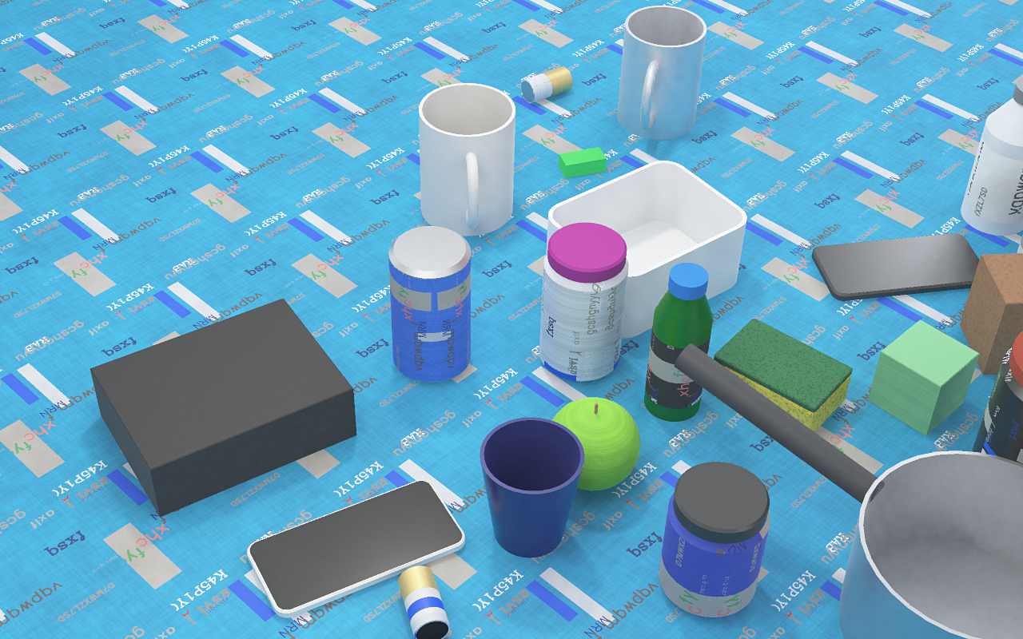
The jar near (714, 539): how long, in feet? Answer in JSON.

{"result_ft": 0.4}

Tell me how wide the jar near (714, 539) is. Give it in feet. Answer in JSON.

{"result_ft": 0.2}

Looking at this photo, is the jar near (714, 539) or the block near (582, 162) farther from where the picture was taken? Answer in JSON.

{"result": "block"}

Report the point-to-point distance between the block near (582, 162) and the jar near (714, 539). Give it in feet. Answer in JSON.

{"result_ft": 1.8}

